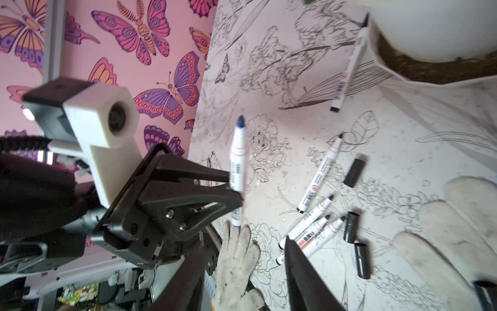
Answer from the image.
Give the horizontal offset in the image from the fingertips to the pen located at <330, 156>.
For the pen located at <330, 156>: 12.4 cm to the right.

Tell me how far the end effector's fingertips are from the short glossy black cap located at <352, 217>.
The gap is 18.7 cm.

What is the remaining forward travel for the fingers to reach the pen located at <330, 156>?
The pen located at <330, 156>: 15.3 cm.

